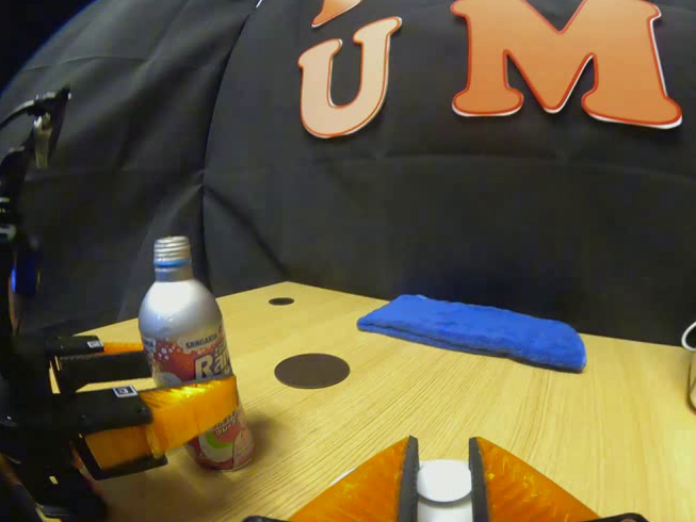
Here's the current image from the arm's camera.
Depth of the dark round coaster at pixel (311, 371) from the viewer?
about 16.5 in
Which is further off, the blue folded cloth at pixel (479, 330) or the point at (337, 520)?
the blue folded cloth at pixel (479, 330)
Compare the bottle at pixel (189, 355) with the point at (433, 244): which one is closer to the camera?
the bottle at pixel (189, 355)
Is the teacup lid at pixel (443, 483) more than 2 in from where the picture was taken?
yep
